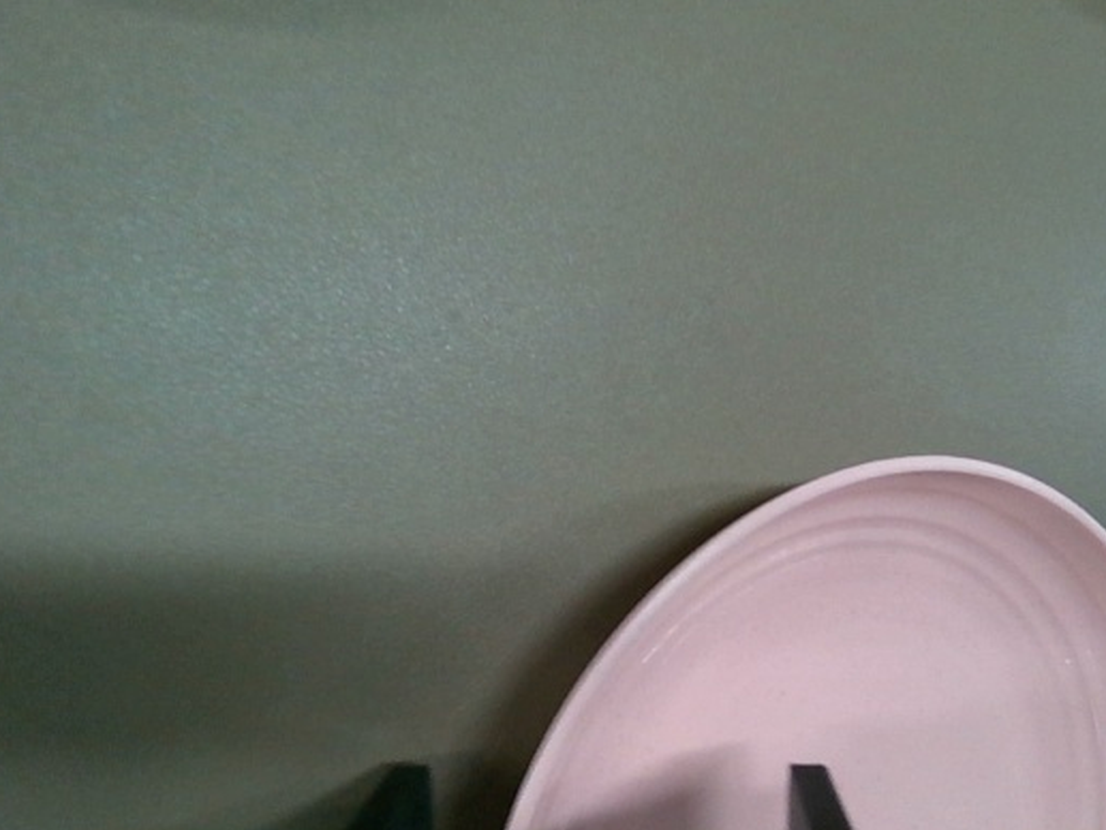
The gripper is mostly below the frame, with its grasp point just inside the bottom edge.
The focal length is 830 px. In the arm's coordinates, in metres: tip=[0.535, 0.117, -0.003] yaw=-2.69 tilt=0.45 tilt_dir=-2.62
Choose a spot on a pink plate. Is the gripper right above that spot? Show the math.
Pink plate: at (927, 627)
Where the gripper would land: (606, 797)
Gap right in the picture ≈ 0.086 m
Gap up in the picture ≈ 0.023 m
Picture right, in the arm's axes = (cos(yaw), sin(yaw)) = (cos(-2.69), sin(-2.69)) = (-0.900, -0.436)
Picture up, in the arm's axes = (-sin(yaw), cos(yaw)) = (0.436, -0.900)
Move = gap right × picture right + gap up × picture up = 0.086 × (-0.900, -0.436) + 0.023 × (0.436, -0.900) = (-0.067, -0.058) m
New position = tip + move = (0.535, 0.117) + (-0.067, -0.058) = (0.468, 0.059) m
Distance to move = √((-0.067)² + (-0.058)²) = 0.089 m
Lined up (within 0.02 m)? 0.089 ≥ 0.02, so no
